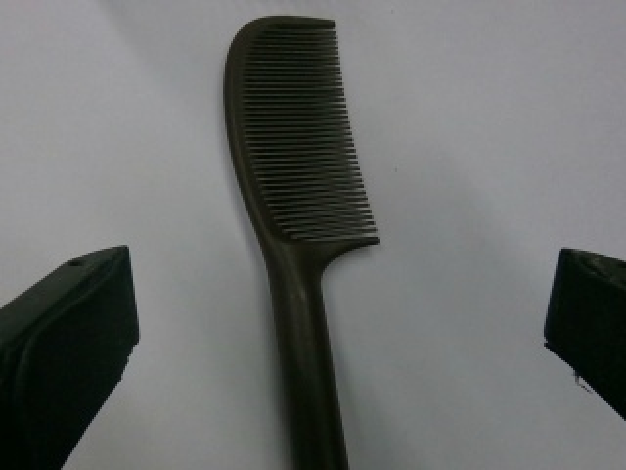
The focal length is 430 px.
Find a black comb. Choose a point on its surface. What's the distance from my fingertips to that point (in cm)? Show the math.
Where the fingertips would meet: at (338, 259), depth ≈ 11.2 cm
Black comb: at (288, 128), depth ≈ 17.1 cm
Ahead = object depth - fingertip depth = 17.1 - 11.2 = 5.9 cm
Right of the fingertips ≈ -1.5 cm
Down from the fingertips ≈ -4.9 cm
Total distance = sqrt(ahead^2 + right^2 + down^2) = sqrt(5.9^2 + (-1.5)^2 + (-4.9)^2) = 7.8 cm
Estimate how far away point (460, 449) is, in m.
0.164
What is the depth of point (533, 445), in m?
0.169
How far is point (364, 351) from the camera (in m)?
0.166
